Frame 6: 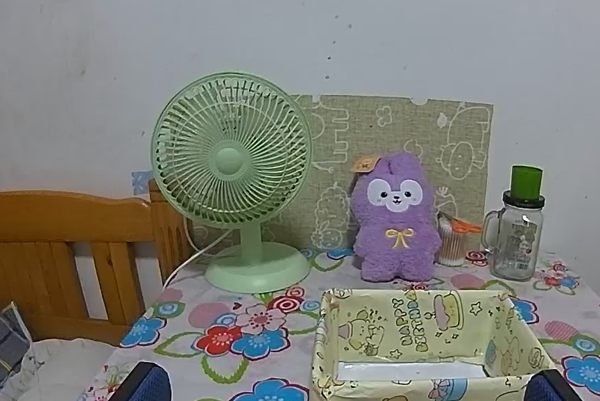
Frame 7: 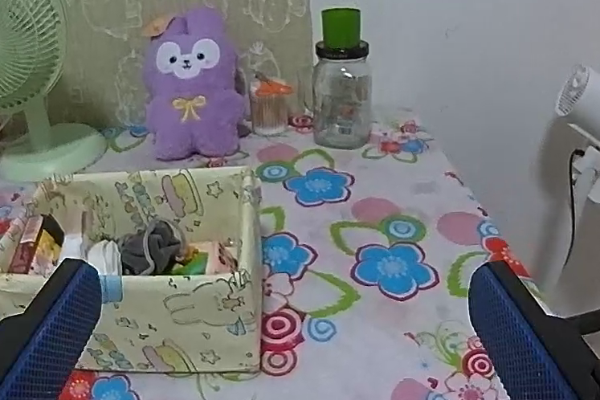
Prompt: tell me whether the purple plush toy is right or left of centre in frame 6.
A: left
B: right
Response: B

